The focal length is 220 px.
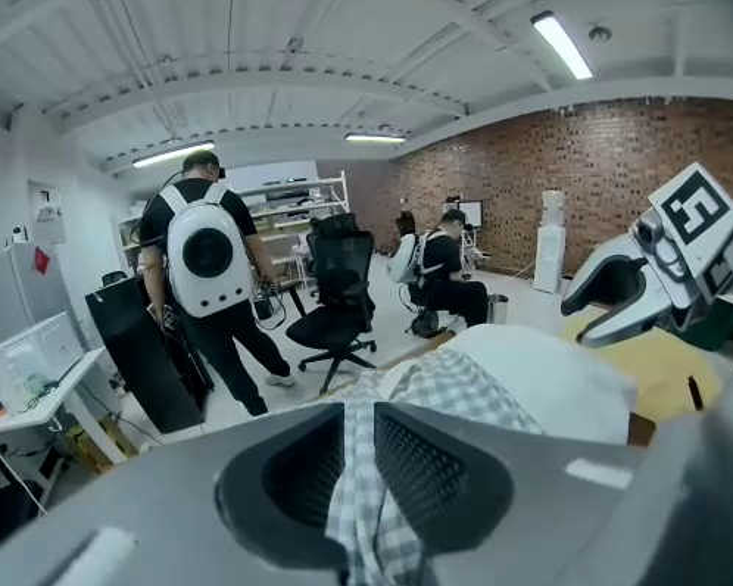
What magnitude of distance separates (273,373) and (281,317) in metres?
1.302

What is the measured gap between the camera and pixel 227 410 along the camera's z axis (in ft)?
4.162

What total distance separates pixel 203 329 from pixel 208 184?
711 millimetres

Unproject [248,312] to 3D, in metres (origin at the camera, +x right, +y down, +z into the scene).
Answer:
(-0.660, 0.109, 1.161)

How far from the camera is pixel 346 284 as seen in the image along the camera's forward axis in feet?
4.928

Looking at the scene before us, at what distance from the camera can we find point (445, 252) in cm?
153.4

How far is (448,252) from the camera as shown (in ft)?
5.029

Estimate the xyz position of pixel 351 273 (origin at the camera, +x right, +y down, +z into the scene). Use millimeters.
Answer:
(-101, -132, 1472)

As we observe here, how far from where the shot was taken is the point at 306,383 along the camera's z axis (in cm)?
148.8

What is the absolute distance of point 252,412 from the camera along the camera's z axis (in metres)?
1.176

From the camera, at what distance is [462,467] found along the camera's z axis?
0.062 m

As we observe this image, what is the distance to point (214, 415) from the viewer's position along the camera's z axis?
1212 millimetres

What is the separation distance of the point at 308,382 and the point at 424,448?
5.254 ft

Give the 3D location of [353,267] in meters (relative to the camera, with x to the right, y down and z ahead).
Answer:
(-0.081, -0.170, 1.458)

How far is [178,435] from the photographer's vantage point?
3.382ft
